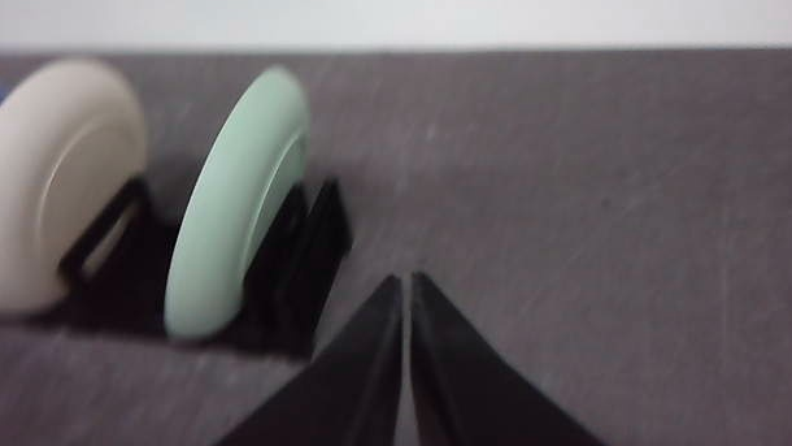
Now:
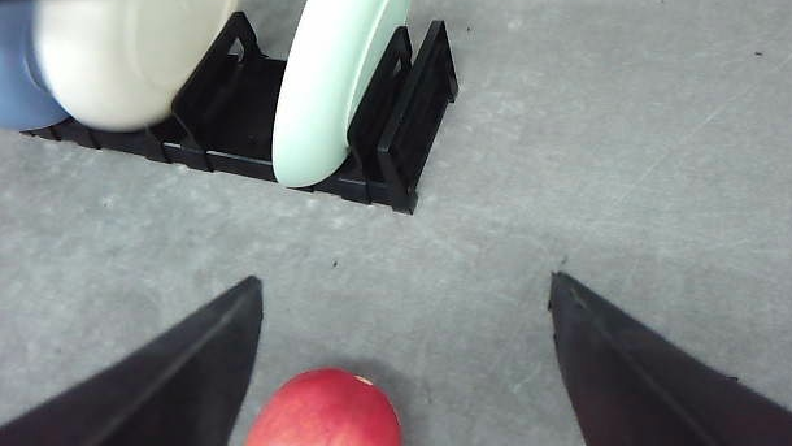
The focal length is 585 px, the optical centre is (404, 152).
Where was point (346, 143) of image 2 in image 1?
[240, 297]
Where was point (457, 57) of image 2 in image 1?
[350, 216]
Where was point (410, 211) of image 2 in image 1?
[308, 358]
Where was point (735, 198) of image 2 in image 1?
[603, 327]
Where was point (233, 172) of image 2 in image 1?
[118, 334]
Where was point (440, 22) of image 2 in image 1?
[333, 180]
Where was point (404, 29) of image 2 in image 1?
[299, 188]
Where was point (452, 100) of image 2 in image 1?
[347, 253]
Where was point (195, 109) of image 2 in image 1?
[82, 272]
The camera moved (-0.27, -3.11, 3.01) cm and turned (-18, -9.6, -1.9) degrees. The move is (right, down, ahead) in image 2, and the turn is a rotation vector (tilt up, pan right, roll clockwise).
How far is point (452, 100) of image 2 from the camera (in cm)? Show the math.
In image 1: (347, 253)
Lens distortion: small
Corrected for the turn = (347, 253) rotated by (18, 9.6, 1.9) degrees = (446, 67)
Shift in y = 67 - 100 = -33 px
Pixels from centre = 67 - 152 = -85 px
Depth = (focal length · move down - pixels from centre · move ahead) / shift = (585 · (-3.11) - (-85) · 3.01) / (-33) = (-1819.35 - (-255.85)) / (-33) = -1563.5 / (-33) = 47.4 cm
